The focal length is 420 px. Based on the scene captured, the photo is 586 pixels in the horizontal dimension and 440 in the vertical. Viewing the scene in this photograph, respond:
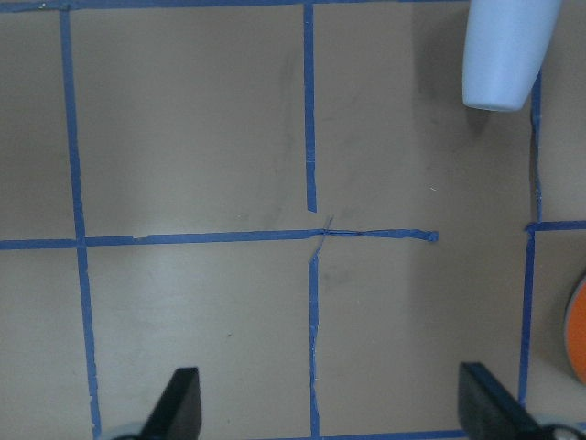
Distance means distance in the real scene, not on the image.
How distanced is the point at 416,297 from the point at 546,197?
17.7 centimetres

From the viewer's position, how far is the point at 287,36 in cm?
42.6

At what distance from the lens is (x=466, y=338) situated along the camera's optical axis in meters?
0.47

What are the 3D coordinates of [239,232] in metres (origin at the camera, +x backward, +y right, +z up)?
(-0.451, -0.063, -0.016)

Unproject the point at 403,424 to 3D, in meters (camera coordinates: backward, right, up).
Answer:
(-0.487, 0.121, -0.239)

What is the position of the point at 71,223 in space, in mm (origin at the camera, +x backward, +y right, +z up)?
(-443, -238, -6)

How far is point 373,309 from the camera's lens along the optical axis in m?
0.47

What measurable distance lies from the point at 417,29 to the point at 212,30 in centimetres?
20.7

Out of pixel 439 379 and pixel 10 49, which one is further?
pixel 439 379

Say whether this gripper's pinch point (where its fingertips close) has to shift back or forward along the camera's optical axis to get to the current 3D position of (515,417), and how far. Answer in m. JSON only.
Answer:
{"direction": "back", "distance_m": 0.049}

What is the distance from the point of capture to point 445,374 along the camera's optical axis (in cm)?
48.0

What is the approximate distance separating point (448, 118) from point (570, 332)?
270 millimetres

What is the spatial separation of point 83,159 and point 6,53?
122mm

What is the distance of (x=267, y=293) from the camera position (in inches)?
18.16

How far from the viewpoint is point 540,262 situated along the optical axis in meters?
0.47

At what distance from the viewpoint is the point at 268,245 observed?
1.490 ft

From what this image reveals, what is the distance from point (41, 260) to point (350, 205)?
0.33m

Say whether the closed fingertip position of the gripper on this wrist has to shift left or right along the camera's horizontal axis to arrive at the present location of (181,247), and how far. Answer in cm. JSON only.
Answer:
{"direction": "left", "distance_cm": 13.5}

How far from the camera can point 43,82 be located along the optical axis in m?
0.42

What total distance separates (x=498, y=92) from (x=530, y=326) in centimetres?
26.6

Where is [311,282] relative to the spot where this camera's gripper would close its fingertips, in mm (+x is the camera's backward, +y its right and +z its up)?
(-301, 3, -11)

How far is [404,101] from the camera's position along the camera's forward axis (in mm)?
439

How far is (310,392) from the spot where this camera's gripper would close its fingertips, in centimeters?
34.7

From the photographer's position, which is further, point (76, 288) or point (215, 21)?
point (76, 288)
